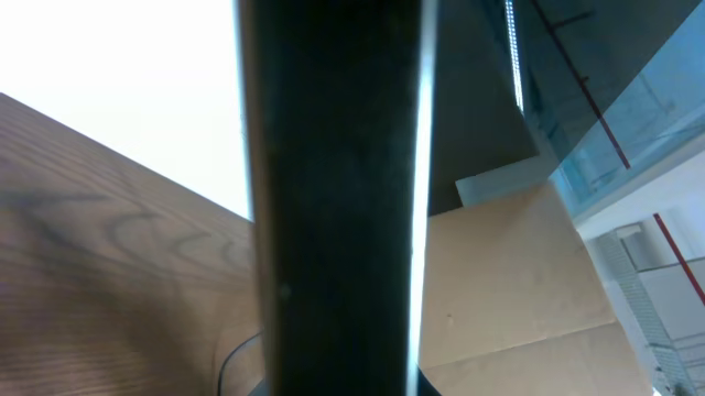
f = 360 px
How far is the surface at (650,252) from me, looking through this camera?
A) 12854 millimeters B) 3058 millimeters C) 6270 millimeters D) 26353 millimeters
B

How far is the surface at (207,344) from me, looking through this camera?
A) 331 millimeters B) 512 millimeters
B

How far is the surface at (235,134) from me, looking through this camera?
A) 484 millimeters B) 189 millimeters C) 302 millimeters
A

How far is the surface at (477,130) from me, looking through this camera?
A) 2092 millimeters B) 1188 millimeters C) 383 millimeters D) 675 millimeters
B

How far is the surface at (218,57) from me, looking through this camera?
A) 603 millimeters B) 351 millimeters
B

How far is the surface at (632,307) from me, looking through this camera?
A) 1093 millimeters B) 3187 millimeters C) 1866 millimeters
B

